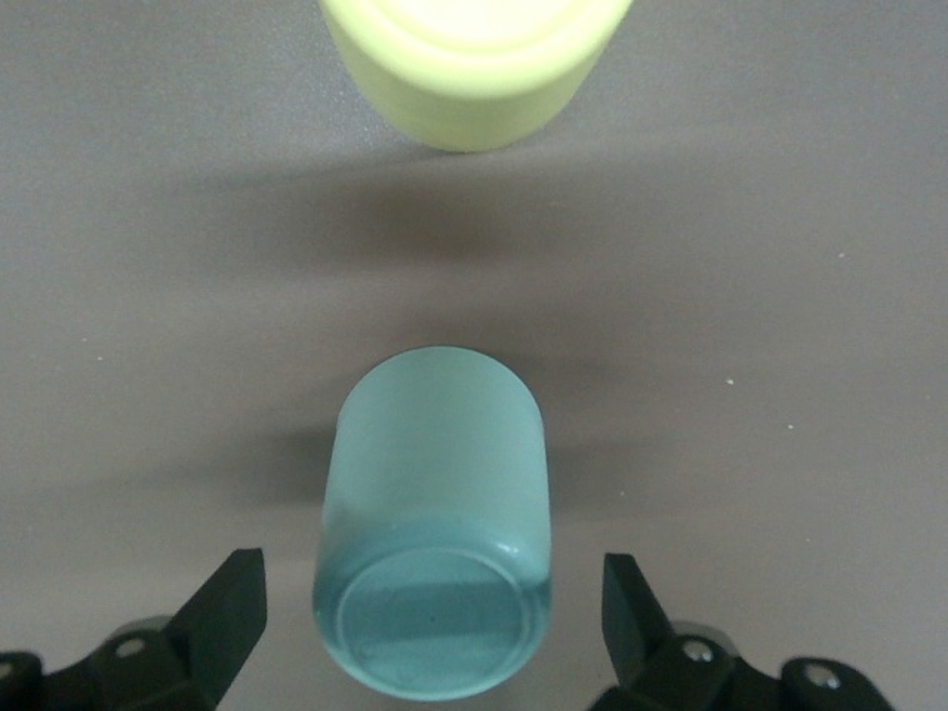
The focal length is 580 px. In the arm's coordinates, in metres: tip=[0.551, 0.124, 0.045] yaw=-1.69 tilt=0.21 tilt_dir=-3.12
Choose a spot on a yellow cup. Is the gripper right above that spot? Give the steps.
Yellow cup: at (477, 67)
Going straight down, the gripper lands at: (440, 566)
Offset right in the picture ~ 0.011 m
Offset up in the picture ~ 0.123 m
Picture right, in the arm's axes = (cos(yaw), sin(yaw)) = (cos(-1.69), sin(-1.69)) = (-0.119, -0.993)
Picture up, in the arm's axes = (-sin(yaw), cos(yaw)) = (0.993, -0.119)
Move = offset right * picture right + offset up * picture up = 0.011 * (-0.119, -0.993) + 0.123 * (0.993, -0.119) = (0.121, -0.026) m
Target = tip + move = (0.551, 0.124) + (0.121, -0.026) = (0.672, 0.098) m
Length of the move = sqrt(0.121**2 + (-0.026)**2) = 0.124 m
Lined up (within 0.02 m)? 0.124 >= 0.02, so no
